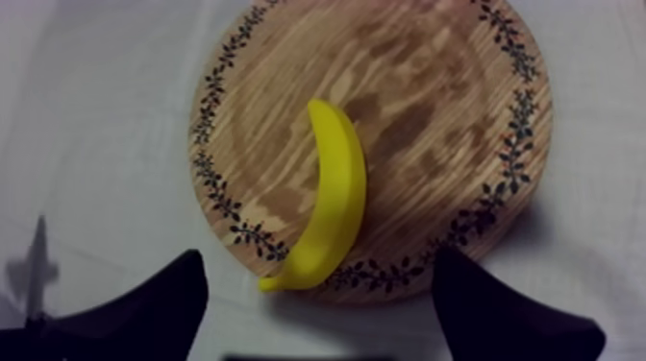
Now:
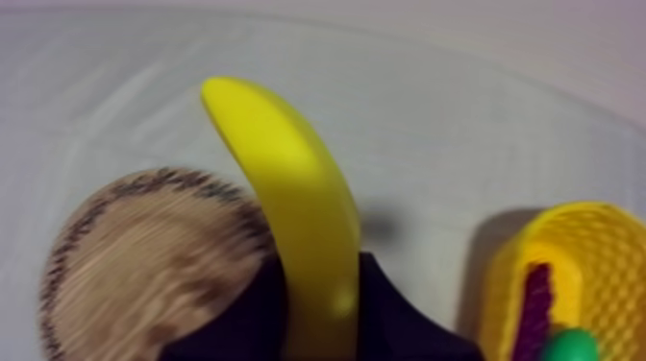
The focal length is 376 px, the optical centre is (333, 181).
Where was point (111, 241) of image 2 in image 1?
[274, 41]
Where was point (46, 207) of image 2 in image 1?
[188, 52]
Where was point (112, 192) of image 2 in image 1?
[269, 0]
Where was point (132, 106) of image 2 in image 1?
out of view
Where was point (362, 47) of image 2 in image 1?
out of view
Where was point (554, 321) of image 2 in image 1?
out of view
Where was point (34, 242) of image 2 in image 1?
[176, 88]
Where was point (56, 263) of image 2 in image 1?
[207, 89]
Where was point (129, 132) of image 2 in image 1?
out of view
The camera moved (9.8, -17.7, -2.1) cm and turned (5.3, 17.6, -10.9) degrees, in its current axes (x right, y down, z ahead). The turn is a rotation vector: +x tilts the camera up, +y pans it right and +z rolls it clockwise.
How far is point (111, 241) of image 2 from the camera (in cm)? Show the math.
In image 1: (274, 41)
Lens distortion: too large to triangulate
Depth by eye ≈ 32.8 cm
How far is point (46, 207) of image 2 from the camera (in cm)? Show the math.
In image 1: (188, 52)
Lens distortion: too large to triangulate
Depth by eye ≈ 34.1 cm
